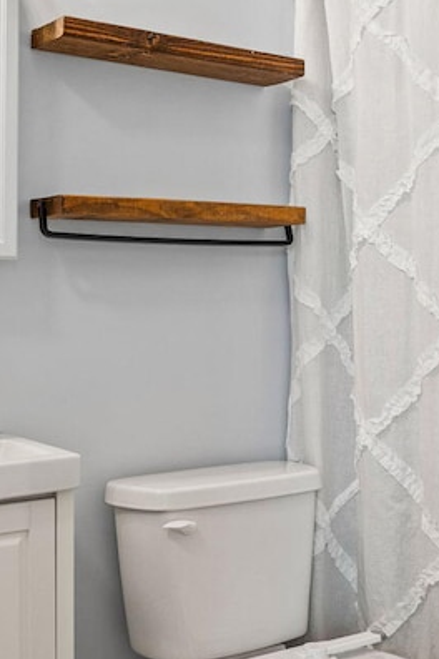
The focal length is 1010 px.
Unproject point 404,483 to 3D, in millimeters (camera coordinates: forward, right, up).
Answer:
(2185, 392, -327)

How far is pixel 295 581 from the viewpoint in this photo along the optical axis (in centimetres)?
225

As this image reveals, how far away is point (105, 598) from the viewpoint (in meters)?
2.20

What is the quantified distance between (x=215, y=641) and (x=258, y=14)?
1454mm

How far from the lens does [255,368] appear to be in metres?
2.47

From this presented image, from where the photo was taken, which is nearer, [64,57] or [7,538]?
[7,538]

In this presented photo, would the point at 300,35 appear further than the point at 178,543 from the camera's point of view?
Yes

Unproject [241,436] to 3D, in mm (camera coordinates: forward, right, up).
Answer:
(2440, 52, -258)

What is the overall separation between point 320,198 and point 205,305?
0.37 m

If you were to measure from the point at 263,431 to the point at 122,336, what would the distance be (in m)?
0.47

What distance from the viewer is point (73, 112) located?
213 centimetres

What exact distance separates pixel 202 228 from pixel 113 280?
271 millimetres

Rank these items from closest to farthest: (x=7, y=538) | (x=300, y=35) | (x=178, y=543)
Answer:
(x=7, y=538) → (x=178, y=543) → (x=300, y=35)

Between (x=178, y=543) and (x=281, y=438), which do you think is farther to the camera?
(x=281, y=438)

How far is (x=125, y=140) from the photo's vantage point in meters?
2.22

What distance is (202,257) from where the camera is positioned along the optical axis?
2361 millimetres

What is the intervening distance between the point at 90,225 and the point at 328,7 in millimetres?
783

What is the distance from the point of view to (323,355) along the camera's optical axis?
2409 mm

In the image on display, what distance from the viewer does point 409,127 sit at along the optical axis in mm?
2158

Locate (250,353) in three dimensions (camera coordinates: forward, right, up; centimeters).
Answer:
(246, 7, -6)

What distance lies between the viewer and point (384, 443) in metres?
2.22

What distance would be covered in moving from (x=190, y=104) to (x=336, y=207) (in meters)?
0.42

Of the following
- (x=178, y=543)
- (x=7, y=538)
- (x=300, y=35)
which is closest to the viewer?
(x=7, y=538)
